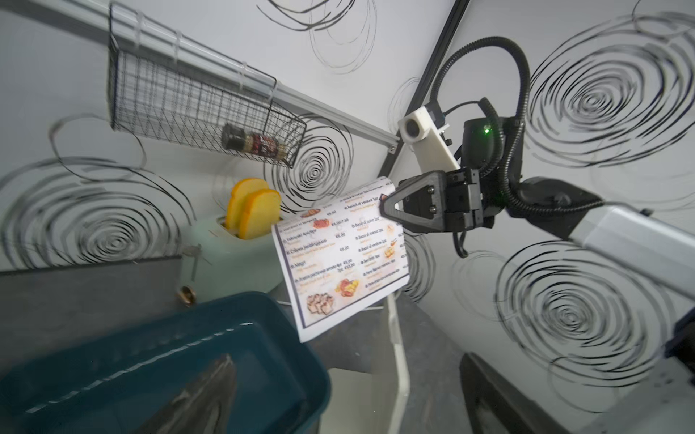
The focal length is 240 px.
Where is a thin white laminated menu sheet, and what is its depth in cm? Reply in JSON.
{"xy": [341, 247], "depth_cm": 24.4}
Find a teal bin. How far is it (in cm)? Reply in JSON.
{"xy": [100, 386], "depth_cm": 32.5}
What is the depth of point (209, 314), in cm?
43.1
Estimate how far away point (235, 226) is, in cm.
47.5
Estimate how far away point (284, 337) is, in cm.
46.2
